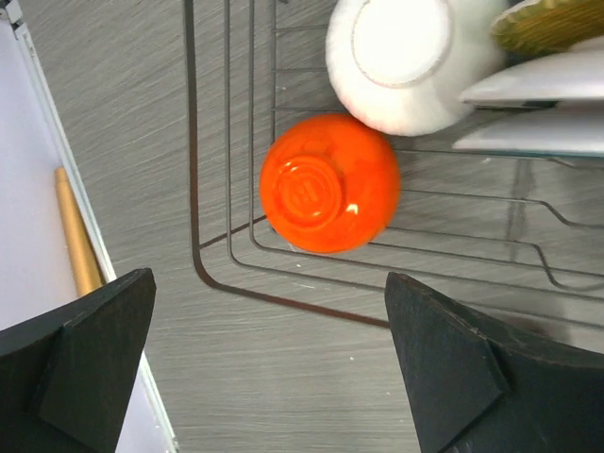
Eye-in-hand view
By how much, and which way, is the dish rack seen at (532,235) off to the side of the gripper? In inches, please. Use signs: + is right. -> +7.6
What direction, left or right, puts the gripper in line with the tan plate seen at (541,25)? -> right
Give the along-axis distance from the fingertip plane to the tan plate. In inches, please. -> 4.1
